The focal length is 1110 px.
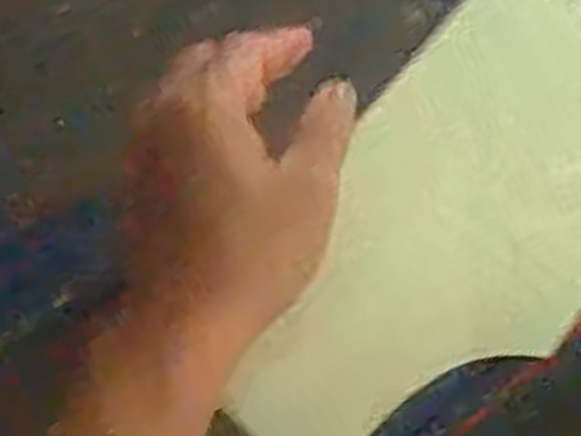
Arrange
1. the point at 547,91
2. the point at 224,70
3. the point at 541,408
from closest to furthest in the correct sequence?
the point at 224,70, the point at 541,408, the point at 547,91

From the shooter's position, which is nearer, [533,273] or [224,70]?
[224,70]

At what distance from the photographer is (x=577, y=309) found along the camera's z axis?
55.7cm

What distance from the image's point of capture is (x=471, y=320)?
0.558 m

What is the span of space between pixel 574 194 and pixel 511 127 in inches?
1.95

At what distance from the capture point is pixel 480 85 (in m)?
0.602

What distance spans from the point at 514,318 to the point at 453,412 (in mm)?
57

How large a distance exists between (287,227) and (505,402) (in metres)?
0.168

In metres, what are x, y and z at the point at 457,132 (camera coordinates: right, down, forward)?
(0.089, -0.046, 0.594)

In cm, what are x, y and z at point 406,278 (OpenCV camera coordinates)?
(5.9, 3.1, 56.5)

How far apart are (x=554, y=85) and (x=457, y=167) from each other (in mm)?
72

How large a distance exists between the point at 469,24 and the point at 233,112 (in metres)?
0.212

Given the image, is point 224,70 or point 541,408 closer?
point 224,70

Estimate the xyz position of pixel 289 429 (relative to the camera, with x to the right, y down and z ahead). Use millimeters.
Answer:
(-1, 104, 544)

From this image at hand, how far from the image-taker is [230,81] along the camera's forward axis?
451 mm

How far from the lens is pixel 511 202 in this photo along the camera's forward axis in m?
0.581

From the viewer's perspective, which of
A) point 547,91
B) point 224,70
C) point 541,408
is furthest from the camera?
point 547,91

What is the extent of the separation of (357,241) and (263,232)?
12.9 cm

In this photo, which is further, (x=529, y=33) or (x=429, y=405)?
(x=529, y=33)

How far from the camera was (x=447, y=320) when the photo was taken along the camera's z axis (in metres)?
0.558

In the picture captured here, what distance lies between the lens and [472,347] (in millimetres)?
554

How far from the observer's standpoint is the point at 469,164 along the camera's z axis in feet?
1.927

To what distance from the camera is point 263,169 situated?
0.452m
